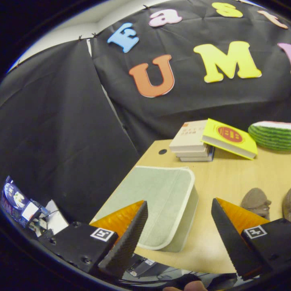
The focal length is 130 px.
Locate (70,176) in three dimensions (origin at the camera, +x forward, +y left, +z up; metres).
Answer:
(0.895, 0.609, -0.254)

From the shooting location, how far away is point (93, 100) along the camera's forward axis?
0.986 meters

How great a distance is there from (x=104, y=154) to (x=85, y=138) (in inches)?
8.91

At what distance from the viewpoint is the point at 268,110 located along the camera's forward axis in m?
0.503

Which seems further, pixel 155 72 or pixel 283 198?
pixel 155 72

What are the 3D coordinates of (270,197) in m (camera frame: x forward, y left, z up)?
(0.246, -0.385, -0.196)

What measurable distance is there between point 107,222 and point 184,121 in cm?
87.4

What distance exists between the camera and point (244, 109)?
0.598 metres

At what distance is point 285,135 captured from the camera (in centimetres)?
30.1

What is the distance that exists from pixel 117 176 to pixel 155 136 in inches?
21.18

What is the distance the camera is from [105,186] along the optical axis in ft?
3.547

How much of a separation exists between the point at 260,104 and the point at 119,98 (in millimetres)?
1020

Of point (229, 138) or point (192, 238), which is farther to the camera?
point (229, 138)

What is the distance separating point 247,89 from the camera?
20.57 inches

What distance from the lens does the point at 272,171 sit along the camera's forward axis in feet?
1.076

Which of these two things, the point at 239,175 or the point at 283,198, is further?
the point at 239,175

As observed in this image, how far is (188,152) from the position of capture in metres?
0.586
